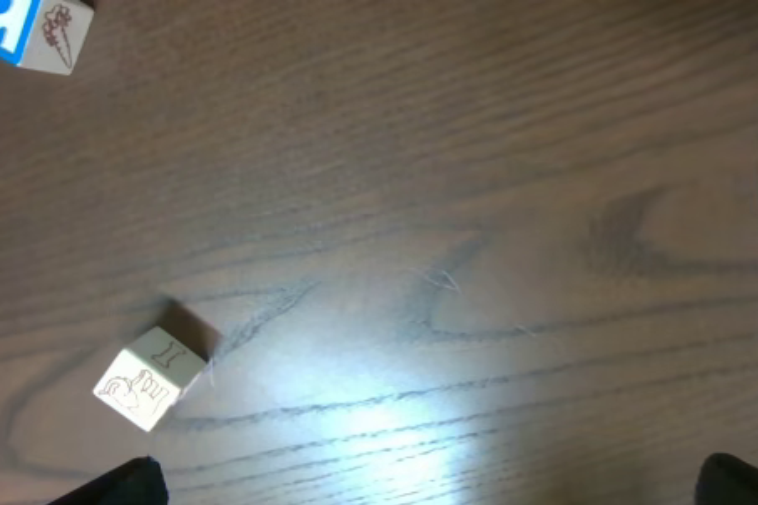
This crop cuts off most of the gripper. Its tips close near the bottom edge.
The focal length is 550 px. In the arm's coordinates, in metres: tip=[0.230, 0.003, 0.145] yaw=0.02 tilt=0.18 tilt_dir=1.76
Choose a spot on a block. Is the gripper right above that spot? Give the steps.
Block: at (29, 30)
Going straight down, the gripper lands at: (436, 287)
Gap right in the image ≈ -0.151 m
Gap up in the image ≈ 0.103 m
Image right, in the arm's axes = (cos(yaw), sin(yaw)) = (cos(0.02), sin(0.02)) = (1.000, 0.020)
Image up, in the arm's axes = (-sin(yaw), cos(yaw)) = (-0.020, 1.000)
Move = gap right * image right + gap up * image up = -0.151 * (1.000, 0.020) + 0.103 * (-0.020, 1.000) = (-0.153, 0.100) m
Target = tip + move = (0.230, 0.003) + (-0.153, 0.100) = (0.077, 0.103) m
Length of the move = sqrt((-0.153)^2 + 0.100^2) = 0.183 m
Lined up (within 0.02 m)? 0.183 >= 0.02, so no
